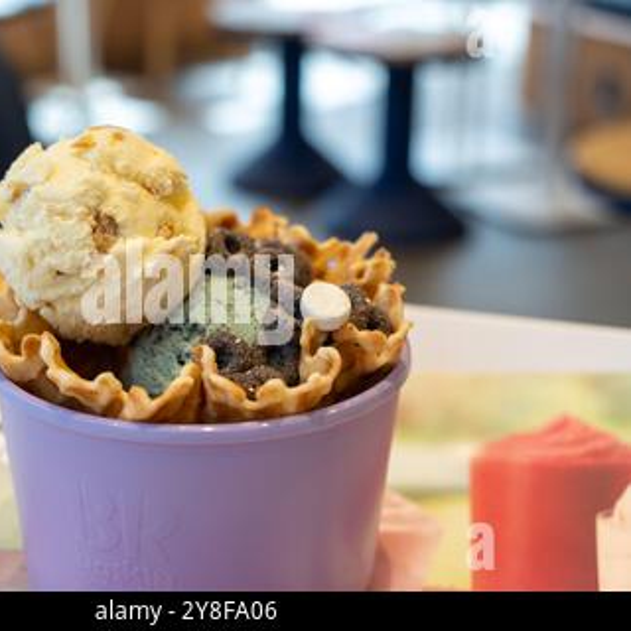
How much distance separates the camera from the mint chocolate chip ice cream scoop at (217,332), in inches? approx. 18.7 in
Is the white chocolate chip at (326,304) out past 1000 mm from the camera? no
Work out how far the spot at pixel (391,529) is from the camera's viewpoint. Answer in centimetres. approx. 54.4 cm
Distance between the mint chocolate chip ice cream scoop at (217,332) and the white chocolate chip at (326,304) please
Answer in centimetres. approx. 2.9 cm
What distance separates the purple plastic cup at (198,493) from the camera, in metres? approx. 0.465 m
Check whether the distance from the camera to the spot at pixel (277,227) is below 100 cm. yes
